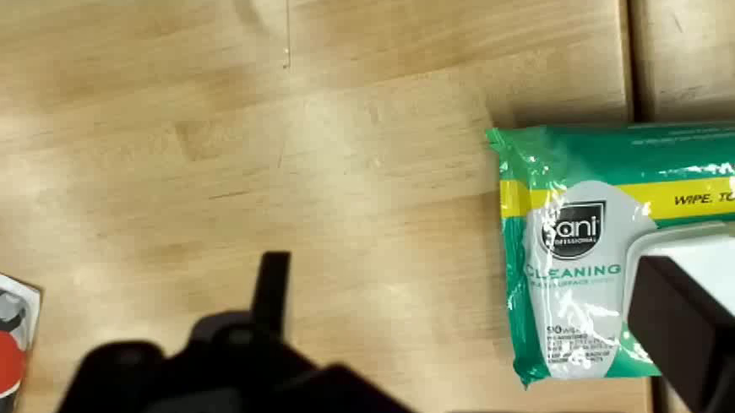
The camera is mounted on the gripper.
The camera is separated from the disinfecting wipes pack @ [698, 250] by 12.7 inches.
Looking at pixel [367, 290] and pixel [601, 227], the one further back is pixel [367, 290].
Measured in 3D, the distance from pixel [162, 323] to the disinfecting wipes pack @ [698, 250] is 13.6 inches.
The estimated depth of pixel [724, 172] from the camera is 12.5 inches.
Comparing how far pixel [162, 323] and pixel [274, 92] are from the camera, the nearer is pixel [274, 92].
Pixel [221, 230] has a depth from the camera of 16.3 inches.
